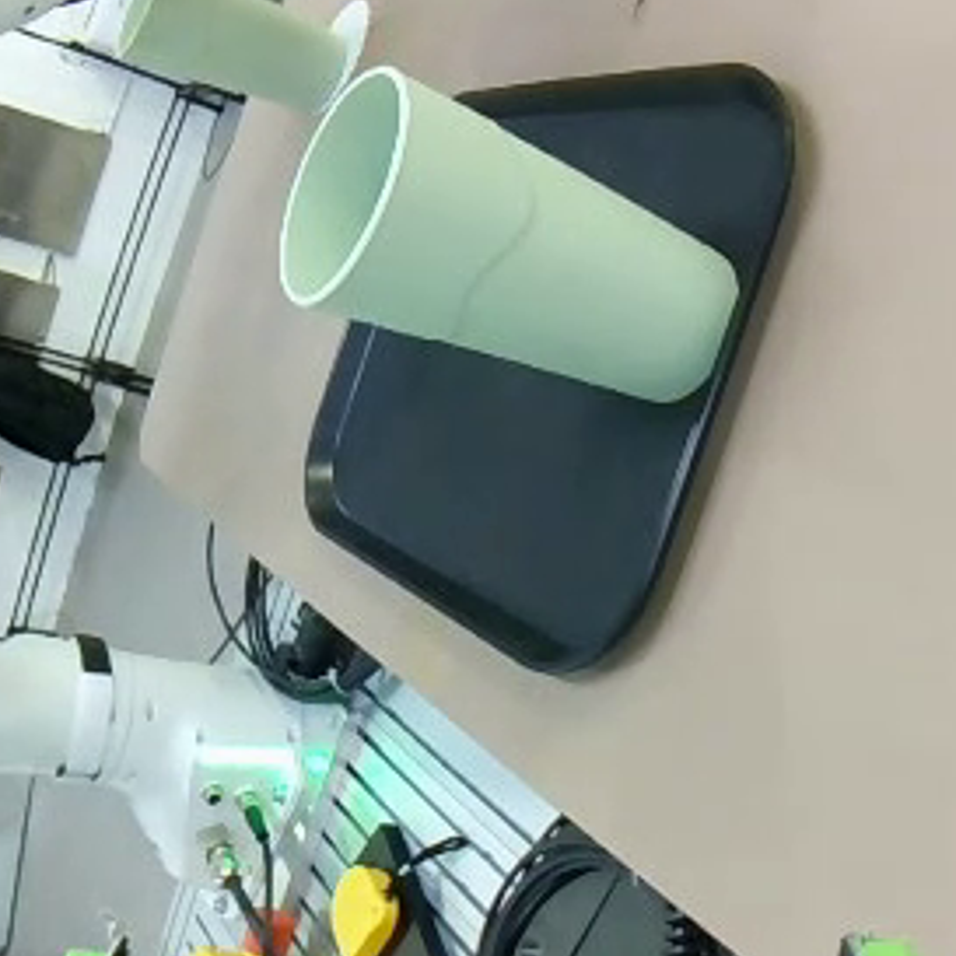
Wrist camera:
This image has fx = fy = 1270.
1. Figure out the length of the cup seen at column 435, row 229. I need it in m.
Approximately 0.169 m.
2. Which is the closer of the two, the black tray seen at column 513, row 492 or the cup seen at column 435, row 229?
The cup.
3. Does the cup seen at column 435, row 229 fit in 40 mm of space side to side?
No.
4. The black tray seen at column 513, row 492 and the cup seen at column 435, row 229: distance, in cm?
Approximately 20.2 cm.
